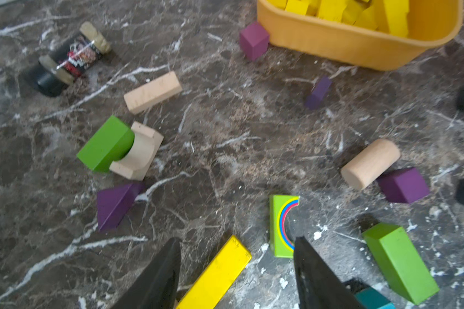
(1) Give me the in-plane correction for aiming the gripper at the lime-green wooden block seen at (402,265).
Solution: Needs 0.165 m right and 0.099 m down to point at the lime-green wooden block seen at (402,265).
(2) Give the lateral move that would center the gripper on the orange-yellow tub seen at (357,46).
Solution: Around 0.150 m right.
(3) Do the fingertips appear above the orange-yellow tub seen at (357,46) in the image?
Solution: No.
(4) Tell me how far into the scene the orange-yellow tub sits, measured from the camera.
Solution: I'd say 0.230 m.
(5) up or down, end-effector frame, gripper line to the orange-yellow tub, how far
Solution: Target offset 0.082 m up.
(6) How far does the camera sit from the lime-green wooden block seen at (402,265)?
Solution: 0.186 m, roughly.
